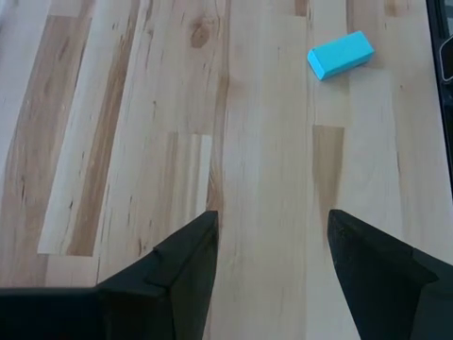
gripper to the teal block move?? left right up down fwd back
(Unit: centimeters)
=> right 7.7 centimeters, up 6.1 centimeters, forward 22.7 centimeters
